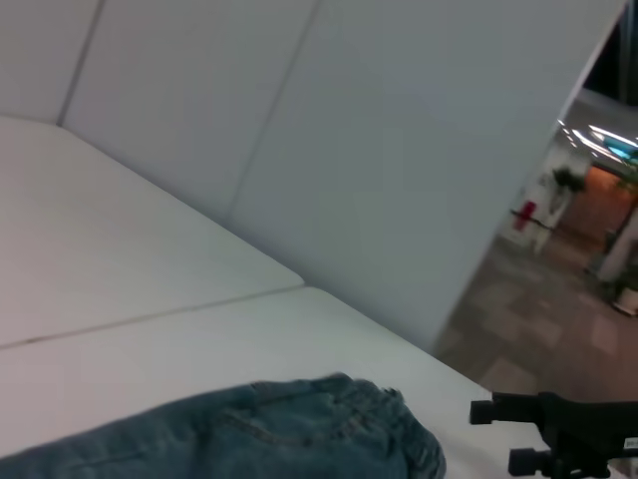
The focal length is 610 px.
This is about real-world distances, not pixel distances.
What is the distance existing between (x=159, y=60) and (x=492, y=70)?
554 mm

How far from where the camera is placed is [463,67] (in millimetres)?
820

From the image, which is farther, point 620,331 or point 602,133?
point 602,133

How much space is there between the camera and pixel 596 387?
335.7 centimetres

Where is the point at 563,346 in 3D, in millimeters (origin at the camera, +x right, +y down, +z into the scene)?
(1578, 652, 3857)

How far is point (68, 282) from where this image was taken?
0.587 metres

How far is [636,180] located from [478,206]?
618.0cm

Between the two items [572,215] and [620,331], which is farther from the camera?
[572,215]

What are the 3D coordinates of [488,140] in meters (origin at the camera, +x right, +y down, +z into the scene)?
(0.233, -0.137, 0.809)

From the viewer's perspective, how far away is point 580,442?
19.28 inches

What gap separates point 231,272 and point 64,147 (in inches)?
16.76

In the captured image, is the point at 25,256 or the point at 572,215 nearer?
the point at 25,256

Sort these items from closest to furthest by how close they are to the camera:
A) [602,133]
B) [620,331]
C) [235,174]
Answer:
1. [235,174]
2. [620,331]
3. [602,133]

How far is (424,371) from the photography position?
0.754 metres

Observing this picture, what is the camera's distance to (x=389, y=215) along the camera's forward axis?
87.7 cm

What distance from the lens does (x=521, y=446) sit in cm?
66.9

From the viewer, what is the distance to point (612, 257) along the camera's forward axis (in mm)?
6291

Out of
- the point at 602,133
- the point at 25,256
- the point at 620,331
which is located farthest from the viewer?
the point at 602,133

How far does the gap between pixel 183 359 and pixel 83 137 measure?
0.717 meters

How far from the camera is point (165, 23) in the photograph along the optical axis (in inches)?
40.45

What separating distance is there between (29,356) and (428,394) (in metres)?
0.426

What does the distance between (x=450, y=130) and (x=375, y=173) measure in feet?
0.397

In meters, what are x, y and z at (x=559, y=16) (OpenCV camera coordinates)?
(0.309, -0.284, 0.767)
